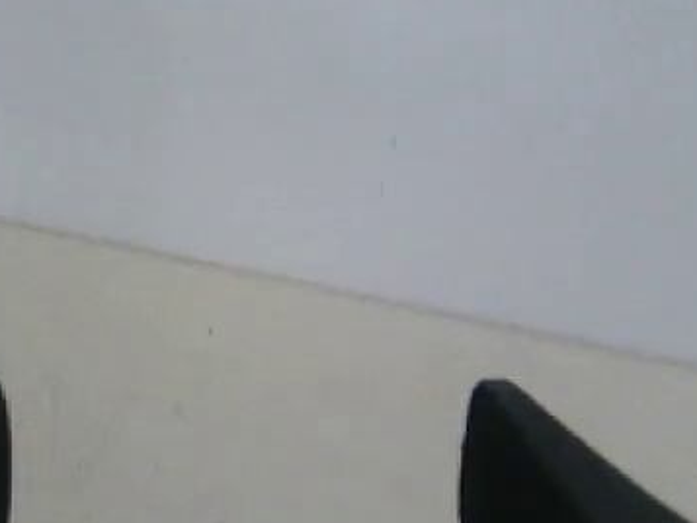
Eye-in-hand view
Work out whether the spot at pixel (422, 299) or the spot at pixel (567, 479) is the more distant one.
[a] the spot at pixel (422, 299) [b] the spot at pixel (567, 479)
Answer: [a]
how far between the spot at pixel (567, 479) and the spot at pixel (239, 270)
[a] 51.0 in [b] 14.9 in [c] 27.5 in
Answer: [b]
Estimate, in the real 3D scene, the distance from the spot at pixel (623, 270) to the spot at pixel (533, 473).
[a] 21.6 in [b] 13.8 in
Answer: [b]
